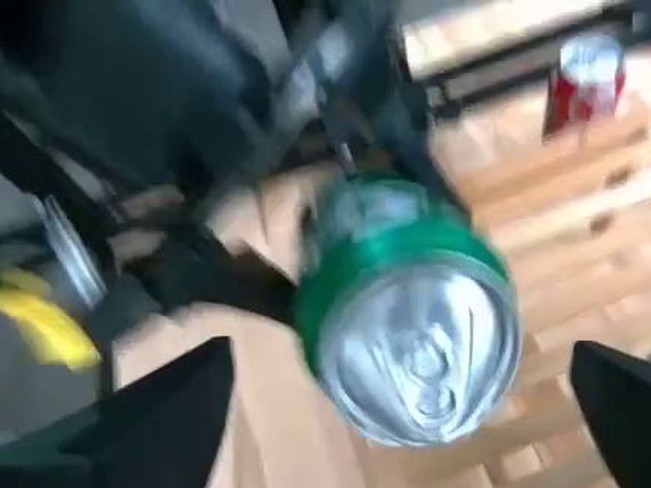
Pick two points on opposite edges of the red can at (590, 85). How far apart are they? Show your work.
True size ≈ 6.3 cm
Edges: (549, 81), (621, 89)
Apparent size = √((621 - 549)² + (89 - 81)²) = 72 px
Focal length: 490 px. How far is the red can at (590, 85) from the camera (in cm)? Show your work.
Distance from the camera = focal length × true size / apparent size = 490 × 6.3 / 72 = 42.9 cm
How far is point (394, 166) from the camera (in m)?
0.19
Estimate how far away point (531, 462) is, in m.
0.25
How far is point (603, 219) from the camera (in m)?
0.31
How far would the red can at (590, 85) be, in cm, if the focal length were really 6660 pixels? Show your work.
Distance from the camera = focal length × true size / apparent size = 6660 × 6.3 / 72 = 582.8 cm
